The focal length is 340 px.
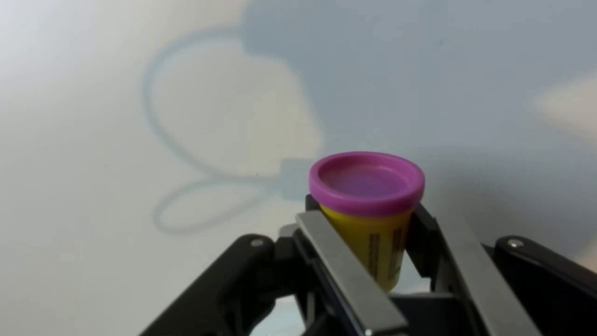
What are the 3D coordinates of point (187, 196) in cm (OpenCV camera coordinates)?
(-8.2, 1.9, 24.9)

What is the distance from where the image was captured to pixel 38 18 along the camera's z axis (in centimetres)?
23.1

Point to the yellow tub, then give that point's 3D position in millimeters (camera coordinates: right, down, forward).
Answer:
(375,231), at (29, 23, 129)

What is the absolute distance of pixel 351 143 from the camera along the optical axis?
0.681 ft

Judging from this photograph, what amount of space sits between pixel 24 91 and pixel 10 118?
2.9cm

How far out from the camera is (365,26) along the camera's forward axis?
0.185m

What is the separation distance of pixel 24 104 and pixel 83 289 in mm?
165

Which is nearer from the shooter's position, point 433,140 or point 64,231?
point 433,140

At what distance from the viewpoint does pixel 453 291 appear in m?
0.104

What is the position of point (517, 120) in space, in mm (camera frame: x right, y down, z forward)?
(115, -26, 181)

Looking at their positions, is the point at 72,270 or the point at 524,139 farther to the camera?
the point at 72,270

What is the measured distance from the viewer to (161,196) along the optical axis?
25.5cm

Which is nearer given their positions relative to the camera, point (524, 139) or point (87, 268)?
point (524, 139)

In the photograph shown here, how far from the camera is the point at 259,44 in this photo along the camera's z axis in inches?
7.95

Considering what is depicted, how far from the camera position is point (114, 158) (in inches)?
9.98

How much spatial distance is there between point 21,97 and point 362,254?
0.274m

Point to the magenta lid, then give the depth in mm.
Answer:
(367, 185), 143 mm

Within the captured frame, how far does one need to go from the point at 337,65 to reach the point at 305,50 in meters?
0.020

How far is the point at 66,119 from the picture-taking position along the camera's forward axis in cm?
25.2
